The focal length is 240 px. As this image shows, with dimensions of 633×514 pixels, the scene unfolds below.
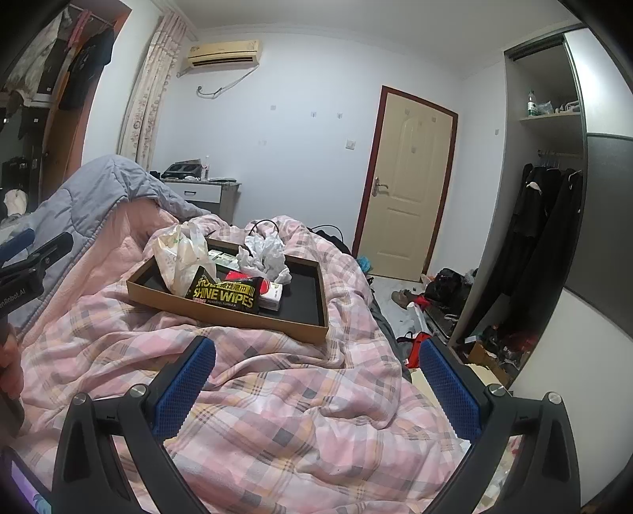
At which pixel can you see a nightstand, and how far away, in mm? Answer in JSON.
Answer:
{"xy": [201, 194], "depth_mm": 1764}

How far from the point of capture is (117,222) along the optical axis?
47.5 cm

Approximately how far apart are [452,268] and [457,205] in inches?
24.37

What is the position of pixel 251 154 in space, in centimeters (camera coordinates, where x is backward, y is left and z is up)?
(-204.2, 58.9, 108.9)

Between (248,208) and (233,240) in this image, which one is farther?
(248,208)

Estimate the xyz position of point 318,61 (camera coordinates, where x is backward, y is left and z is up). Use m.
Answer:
(-1.723, -0.035, 2.028)

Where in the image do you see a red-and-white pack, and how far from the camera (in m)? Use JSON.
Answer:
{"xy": [273, 292], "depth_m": 0.378}

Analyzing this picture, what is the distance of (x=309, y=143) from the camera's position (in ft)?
6.660

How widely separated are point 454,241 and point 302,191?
4.962 ft

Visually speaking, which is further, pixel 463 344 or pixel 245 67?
pixel 245 67

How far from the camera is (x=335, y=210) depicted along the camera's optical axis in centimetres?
225.2

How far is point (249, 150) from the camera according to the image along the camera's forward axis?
2028mm

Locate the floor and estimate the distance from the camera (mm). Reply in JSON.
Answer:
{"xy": [389, 306], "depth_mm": 1811}

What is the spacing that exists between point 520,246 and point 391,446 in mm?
1087

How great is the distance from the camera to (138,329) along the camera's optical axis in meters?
0.274

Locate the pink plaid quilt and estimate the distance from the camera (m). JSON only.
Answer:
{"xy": [285, 403], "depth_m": 0.219}

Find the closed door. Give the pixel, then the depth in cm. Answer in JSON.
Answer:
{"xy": [403, 189], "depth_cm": 217.7}

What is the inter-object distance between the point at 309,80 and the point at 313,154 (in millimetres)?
781

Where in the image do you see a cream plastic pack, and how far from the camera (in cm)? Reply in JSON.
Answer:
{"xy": [182, 257], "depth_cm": 33.8}

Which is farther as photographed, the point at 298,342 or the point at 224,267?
the point at 224,267

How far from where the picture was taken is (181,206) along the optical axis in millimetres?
863

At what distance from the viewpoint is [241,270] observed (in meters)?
0.406

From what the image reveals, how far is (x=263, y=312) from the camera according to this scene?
0.366 metres
